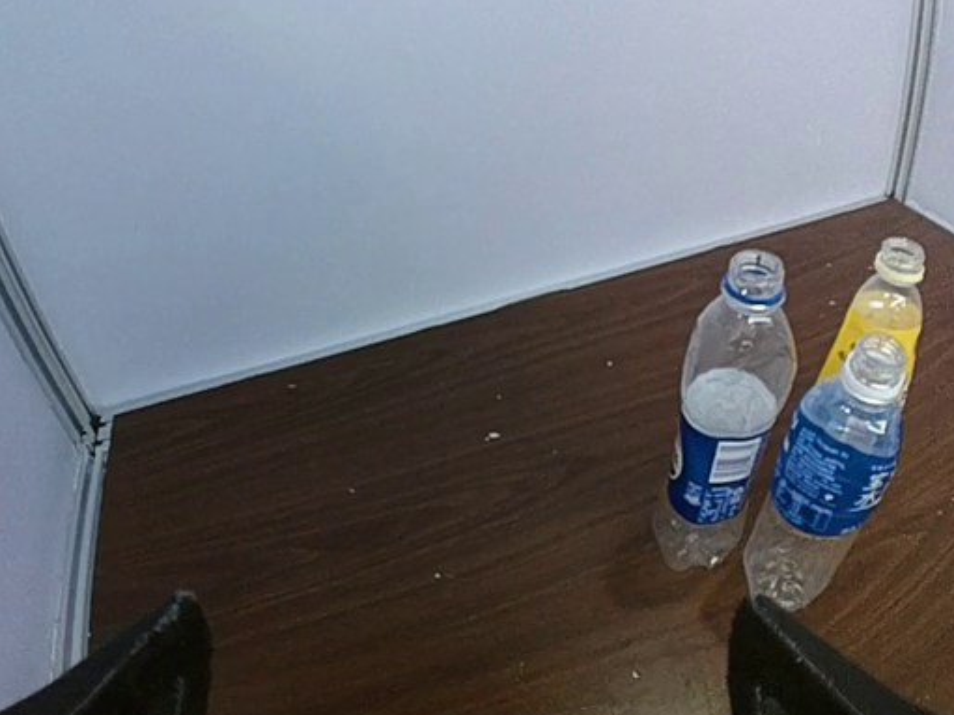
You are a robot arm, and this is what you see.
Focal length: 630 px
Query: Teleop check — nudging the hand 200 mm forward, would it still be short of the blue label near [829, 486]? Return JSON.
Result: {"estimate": false}
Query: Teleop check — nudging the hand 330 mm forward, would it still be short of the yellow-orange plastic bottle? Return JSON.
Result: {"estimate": false}
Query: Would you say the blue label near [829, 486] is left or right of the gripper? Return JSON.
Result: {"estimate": "right"}
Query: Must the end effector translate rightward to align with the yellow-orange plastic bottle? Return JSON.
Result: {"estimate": true}
